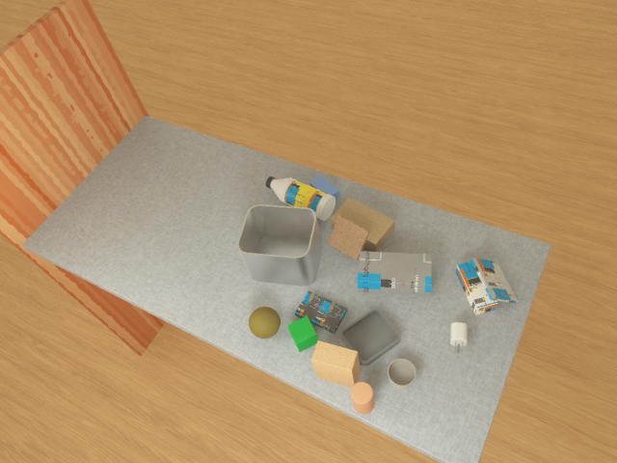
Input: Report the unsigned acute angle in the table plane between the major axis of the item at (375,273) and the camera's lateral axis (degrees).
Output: approximately 8 degrees
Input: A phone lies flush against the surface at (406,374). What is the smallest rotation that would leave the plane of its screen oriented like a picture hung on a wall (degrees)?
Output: approximately 89 degrees
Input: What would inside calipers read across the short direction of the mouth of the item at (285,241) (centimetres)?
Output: approximately 12.3 centimeters
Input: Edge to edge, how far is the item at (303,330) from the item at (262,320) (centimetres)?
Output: approximately 2.0 centimeters
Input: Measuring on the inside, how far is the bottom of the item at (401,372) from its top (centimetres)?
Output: approximately 2.6 centimeters
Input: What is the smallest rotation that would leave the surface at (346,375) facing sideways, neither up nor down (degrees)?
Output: approximately 0 degrees
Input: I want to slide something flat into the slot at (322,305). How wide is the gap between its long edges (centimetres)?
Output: approximately 2.8 centimeters
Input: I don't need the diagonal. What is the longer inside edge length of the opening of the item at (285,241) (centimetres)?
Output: approximately 15.1 centimeters
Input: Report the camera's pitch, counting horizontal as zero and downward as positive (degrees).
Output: approximately 54 degrees
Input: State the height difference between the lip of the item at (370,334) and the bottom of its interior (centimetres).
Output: approximately 1.2 centimeters
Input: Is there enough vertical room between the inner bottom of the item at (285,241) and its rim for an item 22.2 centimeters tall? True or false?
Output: false
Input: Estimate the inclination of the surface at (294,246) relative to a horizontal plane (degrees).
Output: approximately 0 degrees
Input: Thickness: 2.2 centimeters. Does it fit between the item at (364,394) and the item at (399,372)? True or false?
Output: true
